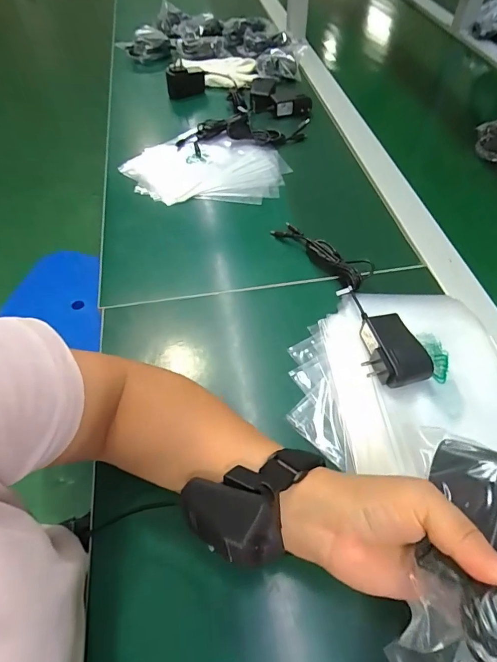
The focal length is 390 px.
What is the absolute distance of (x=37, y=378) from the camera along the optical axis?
233 mm

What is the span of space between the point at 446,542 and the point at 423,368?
18.7 cm

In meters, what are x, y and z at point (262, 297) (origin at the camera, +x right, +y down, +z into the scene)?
(0.018, -0.040, 0.467)

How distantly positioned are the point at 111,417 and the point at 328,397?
0.20 meters

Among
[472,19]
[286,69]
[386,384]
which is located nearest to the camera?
[386,384]

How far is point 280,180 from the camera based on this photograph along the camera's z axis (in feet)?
1.94

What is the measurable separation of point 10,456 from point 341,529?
190mm

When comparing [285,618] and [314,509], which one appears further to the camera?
[285,618]

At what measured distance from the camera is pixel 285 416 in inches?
14.86

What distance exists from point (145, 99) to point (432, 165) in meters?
1.05

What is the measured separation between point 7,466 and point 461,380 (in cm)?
37.1

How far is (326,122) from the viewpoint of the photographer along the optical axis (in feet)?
2.14

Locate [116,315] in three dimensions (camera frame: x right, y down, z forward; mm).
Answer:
(-150, -19, 458)

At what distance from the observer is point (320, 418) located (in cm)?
37.0

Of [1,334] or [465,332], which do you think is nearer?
[1,334]

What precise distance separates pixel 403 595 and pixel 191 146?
0.66 metres

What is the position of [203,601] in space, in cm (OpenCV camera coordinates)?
(-3.2, 19.6, 28.9)

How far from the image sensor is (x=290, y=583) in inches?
11.54

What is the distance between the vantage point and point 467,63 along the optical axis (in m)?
1.02

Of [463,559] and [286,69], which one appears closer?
[463,559]

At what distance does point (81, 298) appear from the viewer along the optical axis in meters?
0.82

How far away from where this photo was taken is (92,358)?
309 mm

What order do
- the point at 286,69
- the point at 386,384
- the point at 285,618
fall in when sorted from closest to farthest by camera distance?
the point at 285,618 < the point at 386,384 < the point at 286,69
